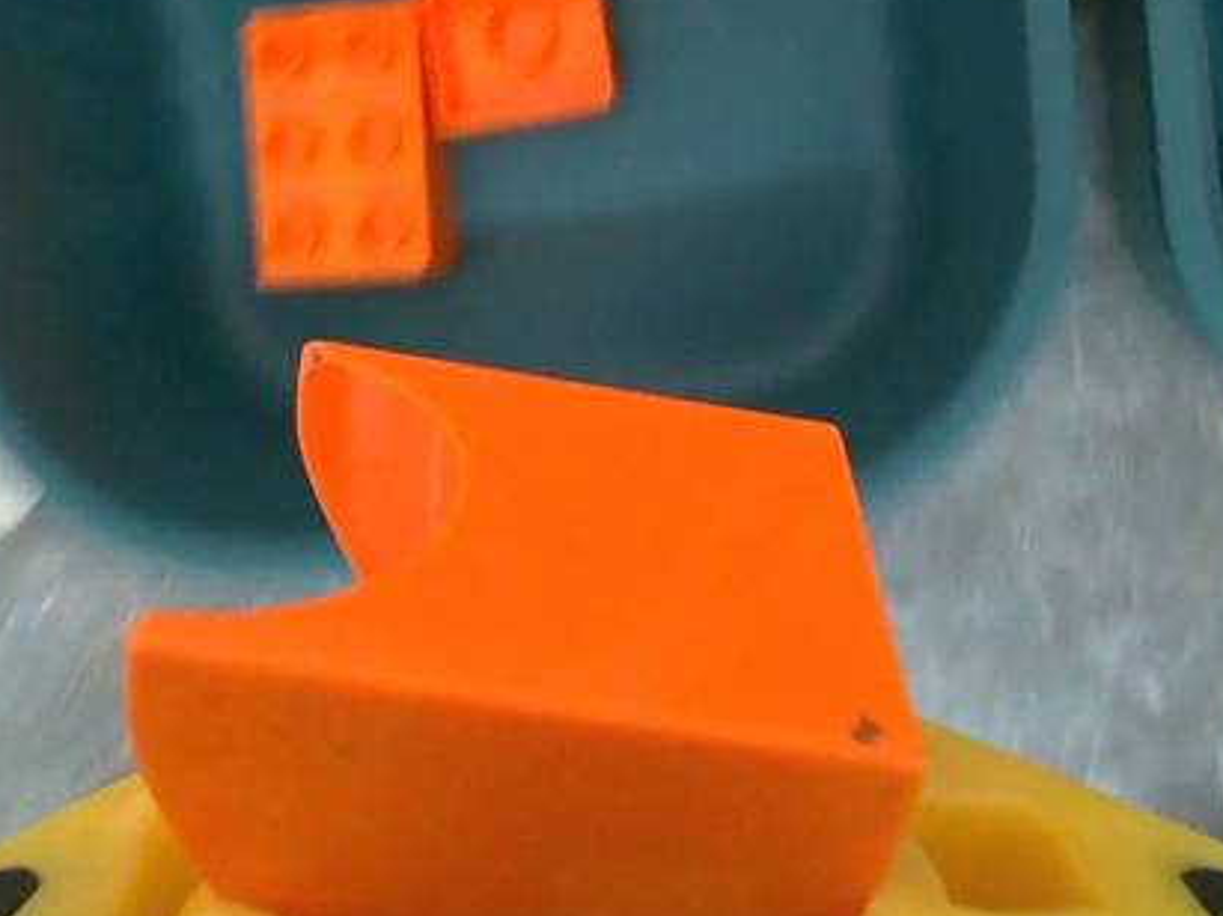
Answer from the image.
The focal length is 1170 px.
(1) Compared to the orange sloped lego near (578,771), is the orange brick near (346,171) down or up on screen?
Solution: Up
(2) From the camera's viewpoint, does the orange brick near (346,171) sit closer or farther than the orange sloped lego near (578,771)?
Solution: Farther
(3) Is a gripper opening of 5 cm too small to fit around the orange brick near (346,171)?
Solution: No
(4) State whether the orange sloped lego near (578,771) lies to the right or left of the orange brick near (346,171) as seen in the image.
Solution: Right
